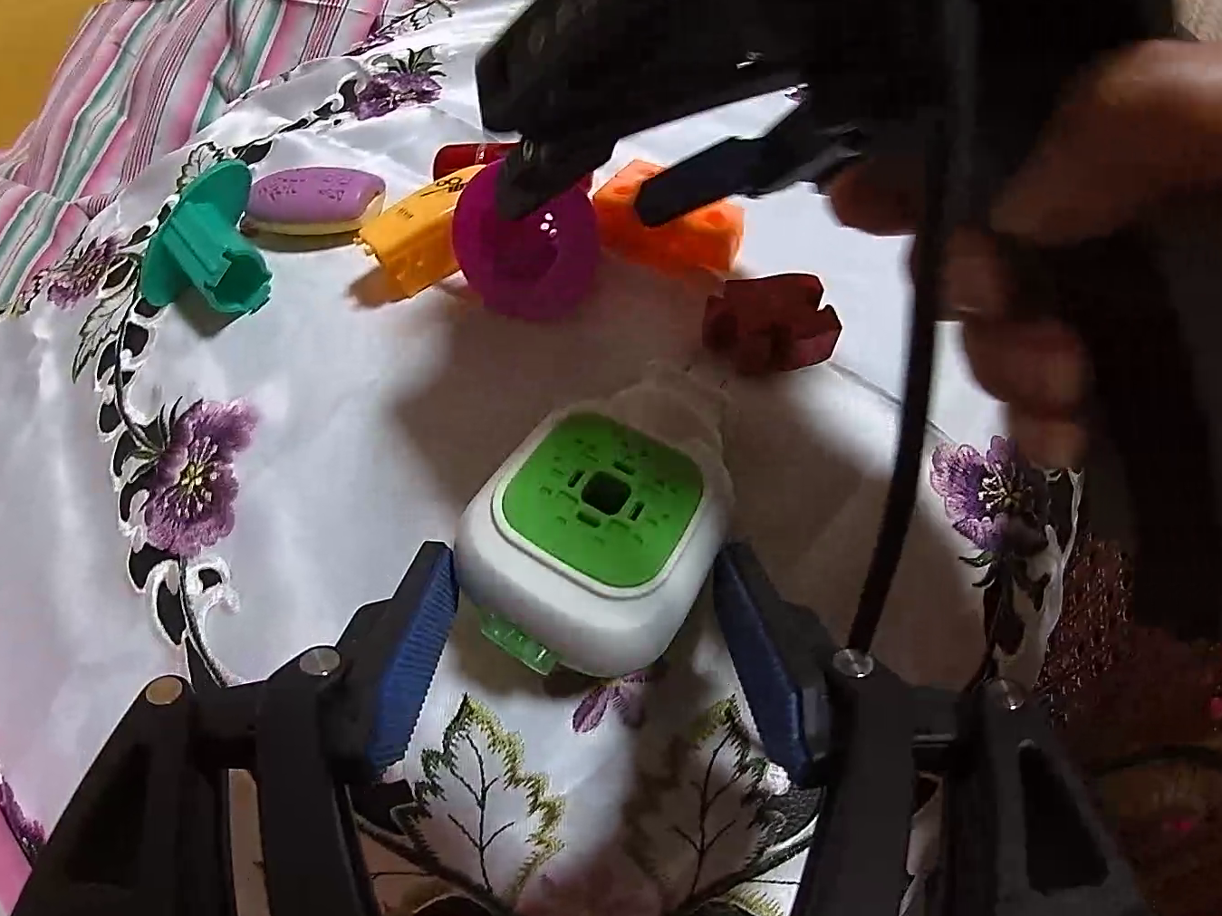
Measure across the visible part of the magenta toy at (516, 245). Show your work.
Real size ≈ 5.1 cm
Edges: (452, 228), (595, 266)
Size in pixels = sqrt((595 - 452)^2 + (266 - 228)^2) = 148 px
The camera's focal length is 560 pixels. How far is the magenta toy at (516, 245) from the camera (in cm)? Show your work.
Depth = focal length * real size / size in pixels = 560 * 5.1 / 148 = 19.3 cm
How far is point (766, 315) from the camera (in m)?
0.18
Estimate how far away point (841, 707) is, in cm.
6.7
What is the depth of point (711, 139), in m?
0.28
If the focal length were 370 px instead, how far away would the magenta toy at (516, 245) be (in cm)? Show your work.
Depth = focal length * real size / size in pixels = 370 * 5.1 / 148 = 12.7 cm
